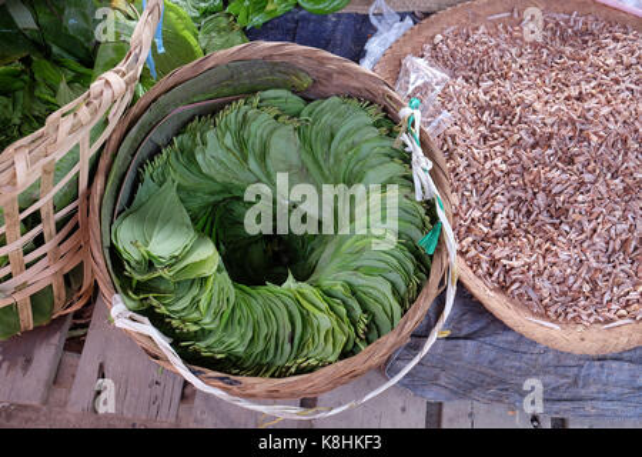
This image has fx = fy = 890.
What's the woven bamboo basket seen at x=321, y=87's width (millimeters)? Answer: 384
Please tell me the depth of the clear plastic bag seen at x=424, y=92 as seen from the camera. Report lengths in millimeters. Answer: 1253
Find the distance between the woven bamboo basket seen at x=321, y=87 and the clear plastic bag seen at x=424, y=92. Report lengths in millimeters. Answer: 279
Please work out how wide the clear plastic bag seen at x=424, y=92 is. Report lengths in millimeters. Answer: 66
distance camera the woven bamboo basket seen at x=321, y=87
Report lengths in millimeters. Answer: 1017
